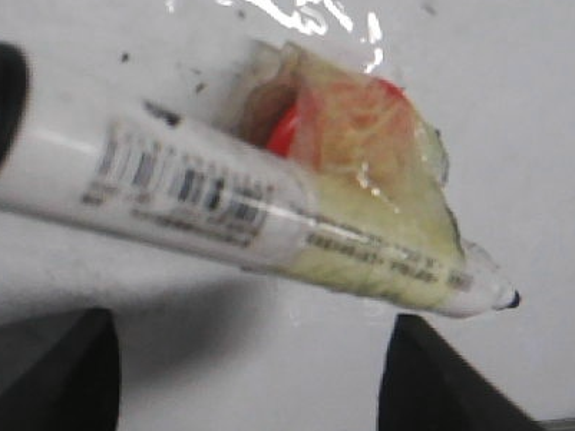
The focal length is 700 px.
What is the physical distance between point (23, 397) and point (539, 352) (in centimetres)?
20.1

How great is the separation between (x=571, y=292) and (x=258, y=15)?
0.165 meters

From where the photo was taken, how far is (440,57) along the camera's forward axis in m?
0.130

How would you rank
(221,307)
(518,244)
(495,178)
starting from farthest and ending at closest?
(518,244) → (495,178) → (221,307)

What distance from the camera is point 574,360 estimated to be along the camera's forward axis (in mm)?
270

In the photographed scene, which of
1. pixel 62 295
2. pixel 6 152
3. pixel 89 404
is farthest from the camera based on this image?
pixel 62 295

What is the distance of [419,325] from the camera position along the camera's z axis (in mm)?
113

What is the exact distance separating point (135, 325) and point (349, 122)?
0.057 m

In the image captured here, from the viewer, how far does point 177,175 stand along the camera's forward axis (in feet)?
0.261

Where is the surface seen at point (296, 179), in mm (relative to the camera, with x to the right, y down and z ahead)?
(1, -5, 95)

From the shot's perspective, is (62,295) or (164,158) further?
(62,295)

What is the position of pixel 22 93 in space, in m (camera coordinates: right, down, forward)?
(-0.026, -0.012, 0.067)

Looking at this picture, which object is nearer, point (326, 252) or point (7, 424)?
point (7, 424)

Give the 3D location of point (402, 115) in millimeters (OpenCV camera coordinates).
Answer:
(19, -17, 117)

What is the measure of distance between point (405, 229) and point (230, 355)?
0.188 ft

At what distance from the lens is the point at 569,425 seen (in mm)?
312

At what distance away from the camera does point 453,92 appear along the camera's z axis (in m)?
0.139

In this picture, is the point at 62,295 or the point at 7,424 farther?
the point at 62,295

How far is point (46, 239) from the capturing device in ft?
0.359

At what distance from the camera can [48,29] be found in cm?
8.9

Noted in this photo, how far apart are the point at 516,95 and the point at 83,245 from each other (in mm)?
93

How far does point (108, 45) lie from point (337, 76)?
1.40 inches

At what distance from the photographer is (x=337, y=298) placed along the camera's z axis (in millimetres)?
162
